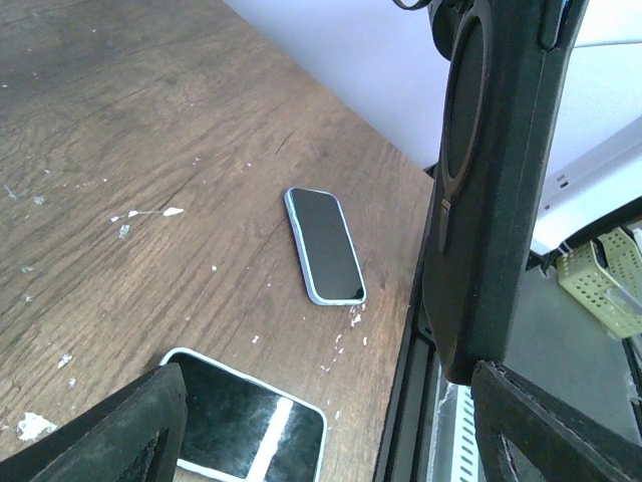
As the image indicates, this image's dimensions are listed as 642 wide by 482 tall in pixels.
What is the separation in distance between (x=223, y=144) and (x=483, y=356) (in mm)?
433

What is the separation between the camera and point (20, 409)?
9.66 inches

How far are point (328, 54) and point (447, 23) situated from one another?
0.481m

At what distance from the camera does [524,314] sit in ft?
2.132

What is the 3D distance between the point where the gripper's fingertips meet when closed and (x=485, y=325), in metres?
0.040

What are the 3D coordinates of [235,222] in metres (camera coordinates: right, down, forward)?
(-0.095, -0.023, 0.418)

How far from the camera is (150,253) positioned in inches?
13.69

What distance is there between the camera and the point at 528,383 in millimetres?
77

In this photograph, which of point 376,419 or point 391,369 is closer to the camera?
point 376,419

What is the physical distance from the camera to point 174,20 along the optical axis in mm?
540

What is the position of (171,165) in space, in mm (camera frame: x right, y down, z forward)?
(-161, -83, 410)

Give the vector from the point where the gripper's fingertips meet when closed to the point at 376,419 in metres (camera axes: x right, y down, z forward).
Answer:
(0.051, 0.139, 0.294)

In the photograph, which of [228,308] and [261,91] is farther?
[261,91]

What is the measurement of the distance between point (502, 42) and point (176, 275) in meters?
0.325

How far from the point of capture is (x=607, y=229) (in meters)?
0.707

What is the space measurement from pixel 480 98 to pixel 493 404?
0.221 feet

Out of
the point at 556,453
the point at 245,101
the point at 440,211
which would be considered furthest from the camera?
the point at 245,101

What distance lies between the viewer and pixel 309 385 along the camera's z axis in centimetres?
36.7

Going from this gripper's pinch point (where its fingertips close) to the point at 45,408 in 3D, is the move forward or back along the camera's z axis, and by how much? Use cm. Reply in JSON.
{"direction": "forward", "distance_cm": 15.7}

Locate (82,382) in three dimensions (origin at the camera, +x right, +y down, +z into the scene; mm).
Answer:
(-169, 96, 270)

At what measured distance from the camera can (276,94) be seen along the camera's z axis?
58.5cm

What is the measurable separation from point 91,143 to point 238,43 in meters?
0.324

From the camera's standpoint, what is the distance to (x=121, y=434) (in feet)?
0.217

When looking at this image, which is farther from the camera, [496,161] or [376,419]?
[376,419]

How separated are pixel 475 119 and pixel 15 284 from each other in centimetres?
32.2

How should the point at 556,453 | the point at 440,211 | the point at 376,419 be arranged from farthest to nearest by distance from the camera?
1. the point at 376,419
2. the point at 440,211
3. the point at 556,453

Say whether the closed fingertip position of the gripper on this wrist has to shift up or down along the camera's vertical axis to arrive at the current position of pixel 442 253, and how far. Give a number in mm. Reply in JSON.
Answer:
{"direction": "up", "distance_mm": 32}
